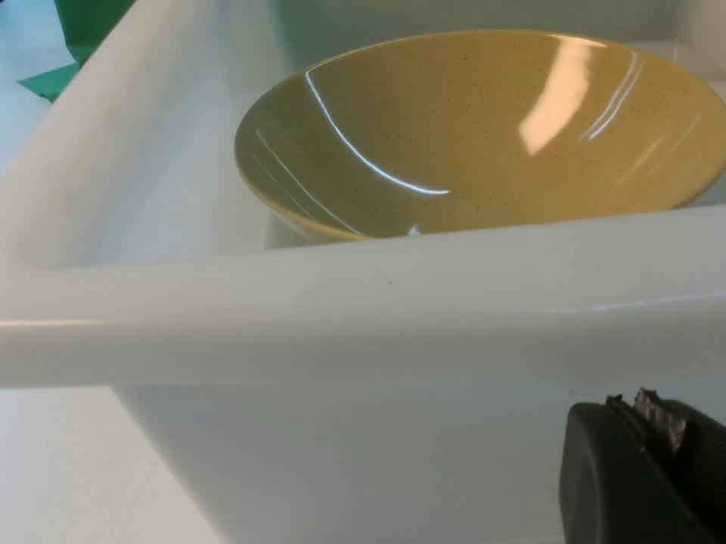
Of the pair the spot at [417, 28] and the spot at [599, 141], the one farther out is the spot at [417, 28].
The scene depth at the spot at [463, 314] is 12.0 cm.
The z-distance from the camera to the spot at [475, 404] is 16.5 cm.
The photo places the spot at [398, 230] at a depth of 36.4 cm.
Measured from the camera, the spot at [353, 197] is 36.0 cm away.
